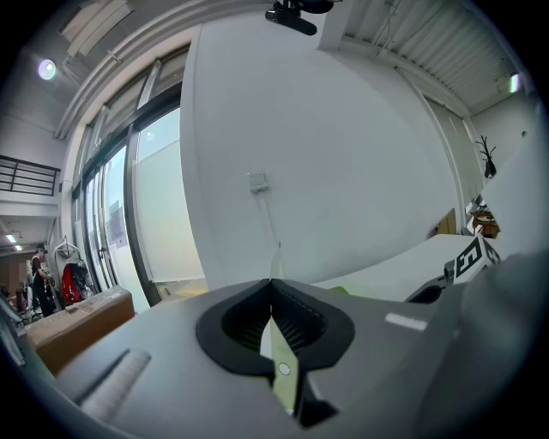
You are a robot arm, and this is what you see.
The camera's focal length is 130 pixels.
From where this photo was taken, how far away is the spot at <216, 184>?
0.587 metres
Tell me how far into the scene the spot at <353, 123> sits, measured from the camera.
0.585 metres
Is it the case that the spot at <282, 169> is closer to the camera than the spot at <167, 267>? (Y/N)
Y
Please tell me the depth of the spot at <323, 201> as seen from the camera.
0.579 metres
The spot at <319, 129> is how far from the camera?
0.585 metres
